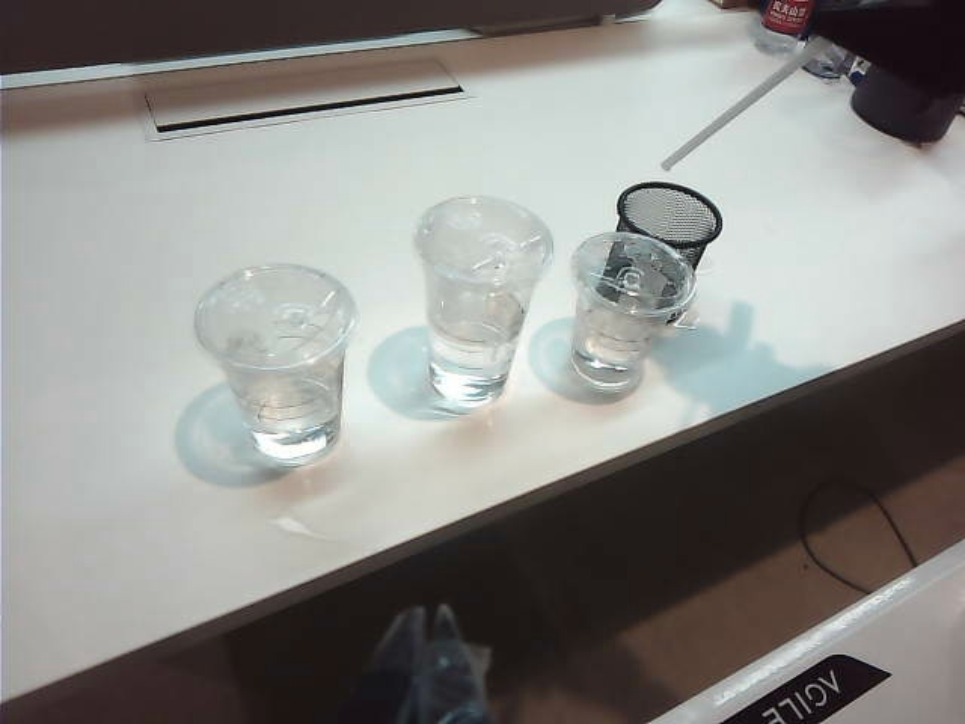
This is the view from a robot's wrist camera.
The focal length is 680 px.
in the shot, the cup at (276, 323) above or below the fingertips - above
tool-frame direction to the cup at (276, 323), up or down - down
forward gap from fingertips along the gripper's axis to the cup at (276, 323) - 0.319 m
